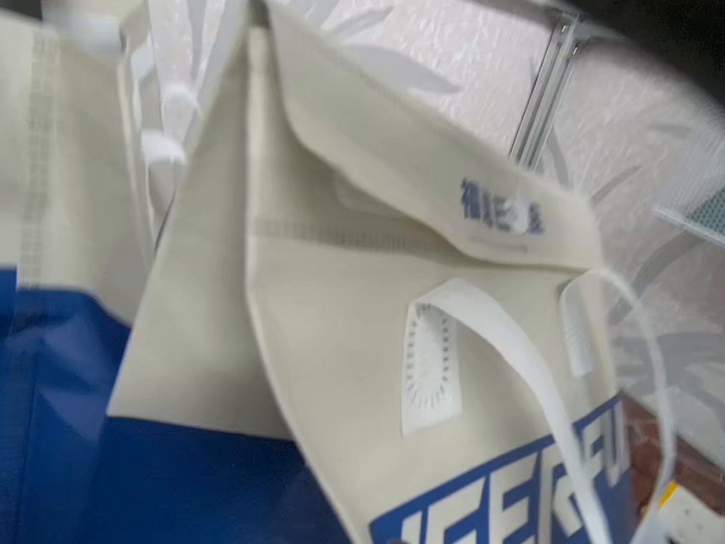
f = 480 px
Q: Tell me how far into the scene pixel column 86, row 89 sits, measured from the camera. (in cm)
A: 17 cm
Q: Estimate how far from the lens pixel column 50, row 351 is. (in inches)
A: 7 in
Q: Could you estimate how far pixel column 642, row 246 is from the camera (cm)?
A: 66 cm
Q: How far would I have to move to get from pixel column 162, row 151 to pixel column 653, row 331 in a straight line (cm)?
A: 67 cm
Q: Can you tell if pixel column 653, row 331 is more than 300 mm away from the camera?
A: yes
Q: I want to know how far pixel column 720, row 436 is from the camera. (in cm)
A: 58 cm
